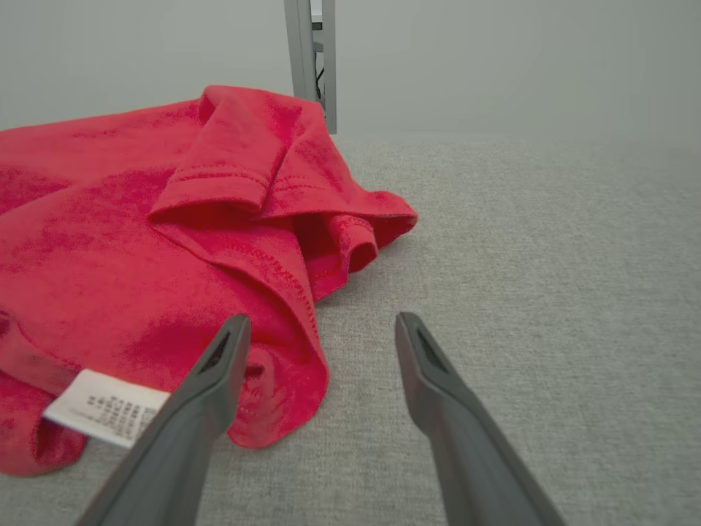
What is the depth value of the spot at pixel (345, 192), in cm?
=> Looks like 16.6 cm.
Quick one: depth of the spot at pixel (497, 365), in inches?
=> That's 5.7 in.
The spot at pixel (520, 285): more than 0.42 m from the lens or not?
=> No.
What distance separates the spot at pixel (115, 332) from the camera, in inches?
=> It's 4.0 in away.
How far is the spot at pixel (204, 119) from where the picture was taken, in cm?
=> I'd estimate 20.2 cm.
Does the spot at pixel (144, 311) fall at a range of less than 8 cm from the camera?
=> No.
